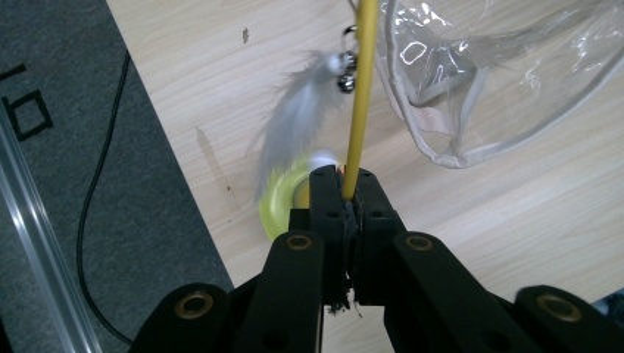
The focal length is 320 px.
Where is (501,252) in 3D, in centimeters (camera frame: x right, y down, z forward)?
(18.5, 7.4, 31.1)

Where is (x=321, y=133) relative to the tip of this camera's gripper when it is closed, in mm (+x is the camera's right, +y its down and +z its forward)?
(0, -50, 199)

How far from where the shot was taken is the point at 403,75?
0.311 meters

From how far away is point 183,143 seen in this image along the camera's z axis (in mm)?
312

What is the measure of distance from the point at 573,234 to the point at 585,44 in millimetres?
191

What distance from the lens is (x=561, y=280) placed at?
311 mm

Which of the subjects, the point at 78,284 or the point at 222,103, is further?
the point at 78,284

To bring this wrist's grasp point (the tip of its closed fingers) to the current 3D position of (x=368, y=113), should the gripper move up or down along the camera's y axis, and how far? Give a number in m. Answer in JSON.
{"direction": "up", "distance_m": 0.069}

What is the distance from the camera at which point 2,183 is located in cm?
92.2

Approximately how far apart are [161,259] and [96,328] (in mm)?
274

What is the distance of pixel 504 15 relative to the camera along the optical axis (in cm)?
32.0

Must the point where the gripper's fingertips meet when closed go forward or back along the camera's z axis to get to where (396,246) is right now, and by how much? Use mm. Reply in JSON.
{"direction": "back", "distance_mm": 41}

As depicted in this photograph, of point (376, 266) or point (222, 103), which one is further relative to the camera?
point (222, 103)

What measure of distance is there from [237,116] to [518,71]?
0.285 meters

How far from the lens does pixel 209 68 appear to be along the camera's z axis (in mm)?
315

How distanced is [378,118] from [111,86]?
0.945m

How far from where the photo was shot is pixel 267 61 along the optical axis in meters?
0.316

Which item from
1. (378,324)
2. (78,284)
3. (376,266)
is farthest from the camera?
(78,284)

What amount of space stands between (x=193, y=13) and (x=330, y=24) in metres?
0.137

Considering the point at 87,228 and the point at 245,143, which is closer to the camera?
the point at 245,143

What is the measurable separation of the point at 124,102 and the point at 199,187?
2.670 feet

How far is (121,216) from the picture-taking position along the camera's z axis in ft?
3.066

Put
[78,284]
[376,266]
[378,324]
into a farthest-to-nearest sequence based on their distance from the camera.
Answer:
[78,284] → [378,324] → [376,266]

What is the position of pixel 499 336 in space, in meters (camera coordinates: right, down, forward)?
(0.028, 0.024, 0.048)

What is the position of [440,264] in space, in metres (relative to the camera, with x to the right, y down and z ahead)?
(0.027, 0.018, 0.066)

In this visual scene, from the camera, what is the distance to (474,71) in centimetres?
28.9

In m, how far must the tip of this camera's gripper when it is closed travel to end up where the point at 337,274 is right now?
0.033
